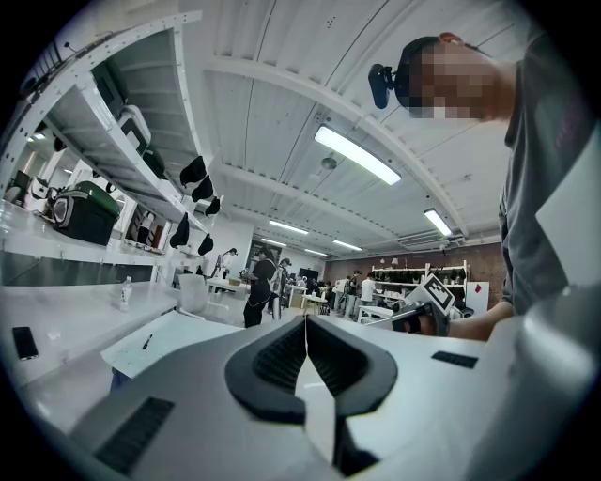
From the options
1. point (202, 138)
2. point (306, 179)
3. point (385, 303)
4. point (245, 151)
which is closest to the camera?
point (202, 138)

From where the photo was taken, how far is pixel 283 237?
4686 mm

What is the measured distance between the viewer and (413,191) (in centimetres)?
201.8

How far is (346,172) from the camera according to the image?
2.12 m

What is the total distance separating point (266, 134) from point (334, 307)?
15.974 ft

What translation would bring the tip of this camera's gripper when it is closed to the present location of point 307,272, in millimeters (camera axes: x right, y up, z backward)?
(158, -921, -4248)

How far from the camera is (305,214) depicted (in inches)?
157.39

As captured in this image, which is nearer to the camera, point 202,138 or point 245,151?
point 202,138

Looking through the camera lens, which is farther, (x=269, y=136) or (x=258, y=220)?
(x=258, y=220)

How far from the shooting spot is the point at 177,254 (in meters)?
1.64

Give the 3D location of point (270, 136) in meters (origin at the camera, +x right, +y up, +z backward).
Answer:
(-0.448, 1.509, -1.733)

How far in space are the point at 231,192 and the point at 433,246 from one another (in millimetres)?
5942

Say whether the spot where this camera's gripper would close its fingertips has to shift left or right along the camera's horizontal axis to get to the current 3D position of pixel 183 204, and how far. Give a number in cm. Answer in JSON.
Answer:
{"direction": "left", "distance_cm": 172.1}

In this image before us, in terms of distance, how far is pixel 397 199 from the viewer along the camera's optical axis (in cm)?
237.9

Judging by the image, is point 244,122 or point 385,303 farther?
point 385,303

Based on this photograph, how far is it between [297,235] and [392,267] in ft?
10.76

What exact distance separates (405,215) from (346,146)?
2.42 meters

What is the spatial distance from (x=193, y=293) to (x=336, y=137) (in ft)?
7.37

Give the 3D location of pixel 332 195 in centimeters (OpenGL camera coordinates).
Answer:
(64.9, 97.4, -288.2)

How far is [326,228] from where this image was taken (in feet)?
15.27

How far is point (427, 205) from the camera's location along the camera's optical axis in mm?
2202

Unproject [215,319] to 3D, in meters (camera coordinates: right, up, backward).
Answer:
(-1.051, -0.948, -1.434)

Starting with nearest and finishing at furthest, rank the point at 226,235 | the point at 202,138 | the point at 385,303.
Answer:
the point at 202,138
the point at 385,303
the point at 226,235

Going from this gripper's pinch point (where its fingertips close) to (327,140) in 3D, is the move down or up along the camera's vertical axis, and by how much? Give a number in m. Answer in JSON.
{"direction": "up", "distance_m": 1.131}

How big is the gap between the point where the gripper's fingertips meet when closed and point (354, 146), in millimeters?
1690

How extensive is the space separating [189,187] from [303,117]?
5.419ft

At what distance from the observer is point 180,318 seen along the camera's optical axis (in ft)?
2.41
